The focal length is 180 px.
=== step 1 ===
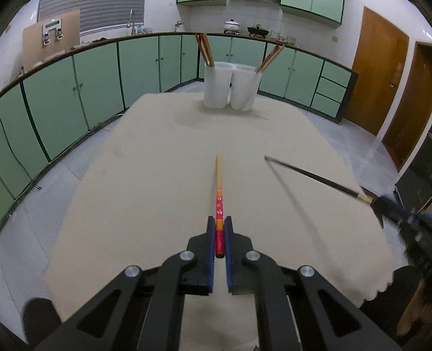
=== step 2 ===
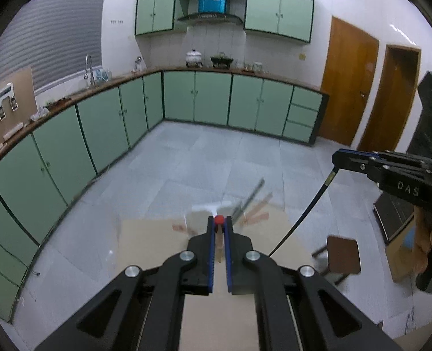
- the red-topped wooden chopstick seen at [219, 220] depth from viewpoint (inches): 4.6
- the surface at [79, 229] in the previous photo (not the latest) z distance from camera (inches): 7.4
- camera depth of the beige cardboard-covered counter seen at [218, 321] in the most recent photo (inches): 12.7
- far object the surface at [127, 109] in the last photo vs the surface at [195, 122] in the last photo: surface at [195, 122] in the last photo
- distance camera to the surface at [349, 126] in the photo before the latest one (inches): 76.7
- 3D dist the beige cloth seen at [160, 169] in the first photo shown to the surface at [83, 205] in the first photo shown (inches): 5.7
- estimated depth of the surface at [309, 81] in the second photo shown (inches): 80.5
